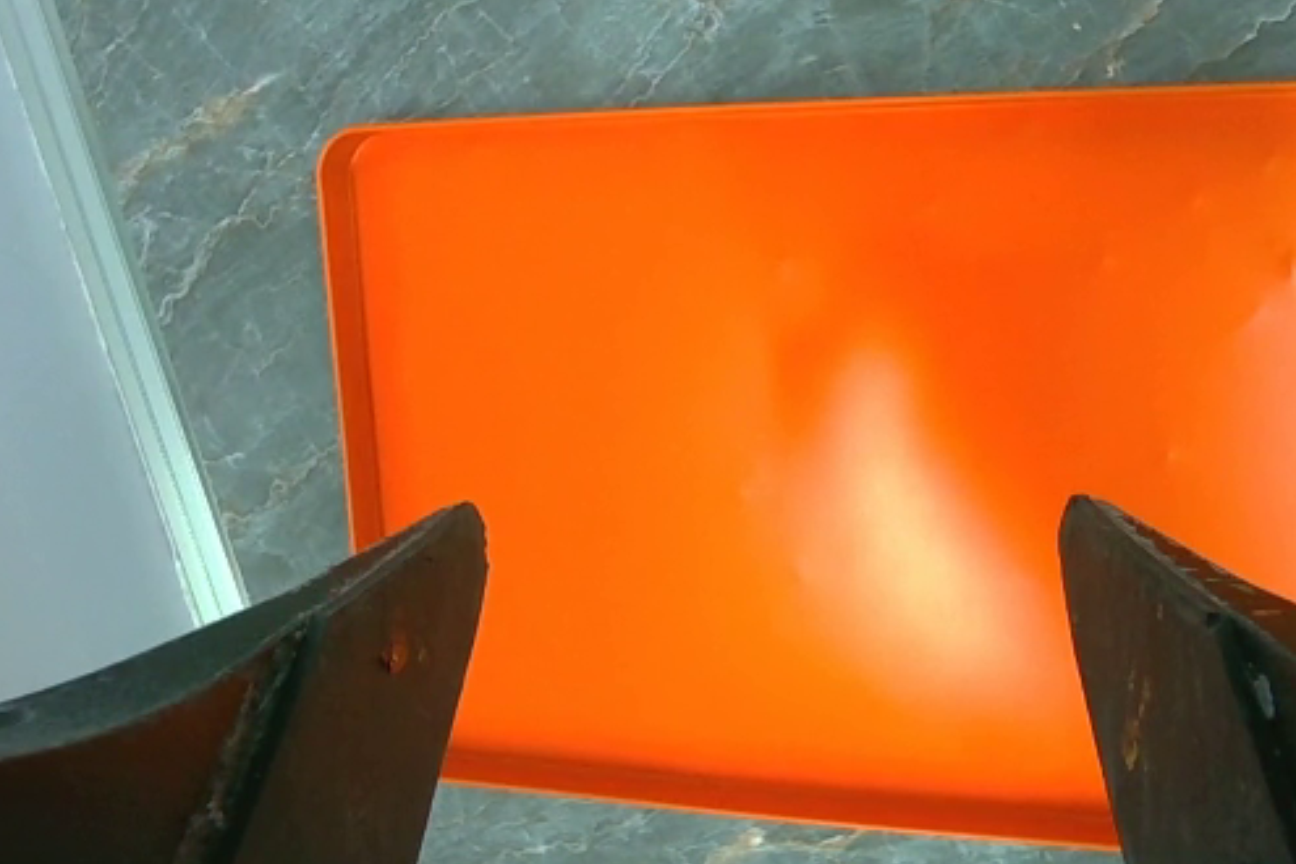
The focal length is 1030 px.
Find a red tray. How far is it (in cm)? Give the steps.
Pixel: (771, 378)
Endpoints: (944, 97), (972, 834)
Size in the image = sqrt((972 - 944)**2 + (834 - 97)**2) = 738 px
True size ~ 20.9 cm
Depth = focal length * true size / size in the image = 1030 * 20.9 / 738 = 29.2 cm
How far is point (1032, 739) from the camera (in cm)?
29.2
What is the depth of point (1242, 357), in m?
0.26
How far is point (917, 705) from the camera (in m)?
0.30
